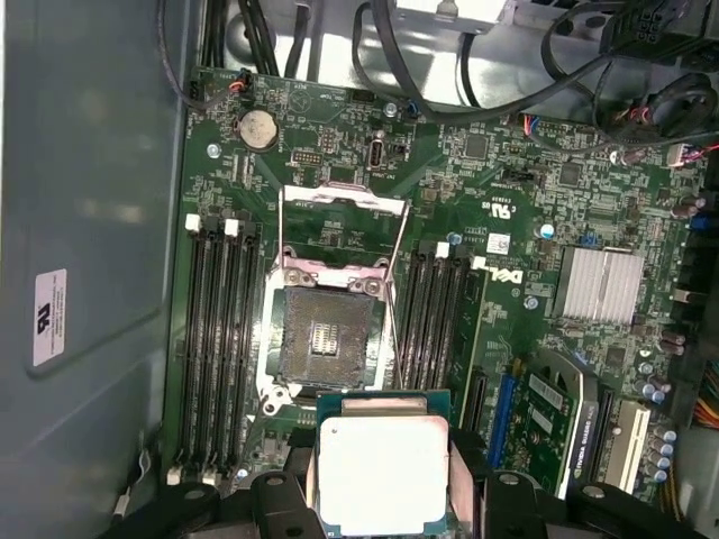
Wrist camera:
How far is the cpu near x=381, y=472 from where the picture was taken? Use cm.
14.2 cm.
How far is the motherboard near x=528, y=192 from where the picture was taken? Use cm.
26.2 cm.
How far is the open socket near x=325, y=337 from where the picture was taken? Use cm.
26.3 cm.
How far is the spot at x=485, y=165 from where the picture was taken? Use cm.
25.8 cm.
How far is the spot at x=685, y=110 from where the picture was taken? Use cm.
26.0 cm.
